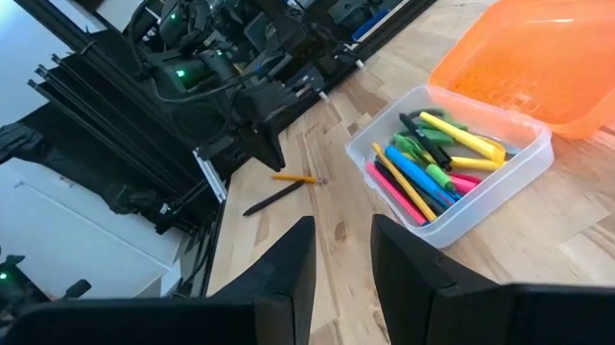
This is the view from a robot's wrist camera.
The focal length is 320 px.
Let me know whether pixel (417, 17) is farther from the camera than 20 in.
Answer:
yes
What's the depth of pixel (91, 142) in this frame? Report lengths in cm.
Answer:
Maybe 289.0 cm.
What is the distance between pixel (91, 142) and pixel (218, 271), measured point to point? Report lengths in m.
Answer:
It's about 3.011 m.
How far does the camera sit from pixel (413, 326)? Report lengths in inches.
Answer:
The camera is 2.7 in from pixel (413, 326).
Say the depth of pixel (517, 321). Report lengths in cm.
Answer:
3.8 cm.
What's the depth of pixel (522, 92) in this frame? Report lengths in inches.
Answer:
I'd say 12.6 in.
